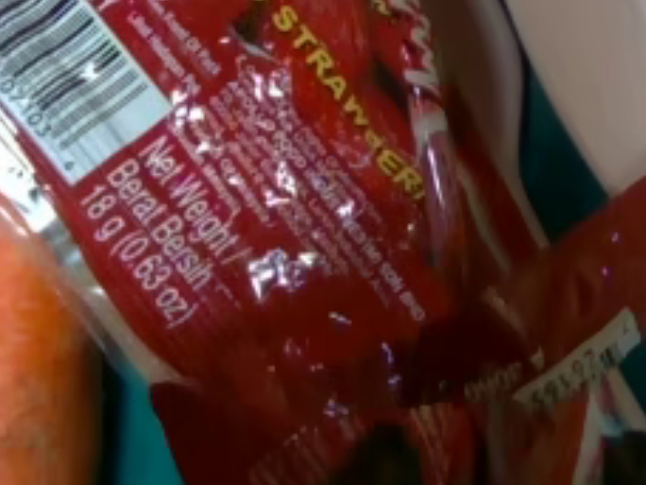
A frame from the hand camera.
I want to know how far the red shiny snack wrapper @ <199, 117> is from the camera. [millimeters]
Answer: about 115 mm
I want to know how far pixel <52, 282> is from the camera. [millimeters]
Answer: about 135 mm
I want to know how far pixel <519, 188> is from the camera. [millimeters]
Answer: about 120 mm
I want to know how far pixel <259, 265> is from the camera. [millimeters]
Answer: about 115 mm
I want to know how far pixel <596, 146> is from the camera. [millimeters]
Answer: about 106 mm
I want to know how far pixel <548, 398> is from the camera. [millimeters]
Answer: about 99 mm
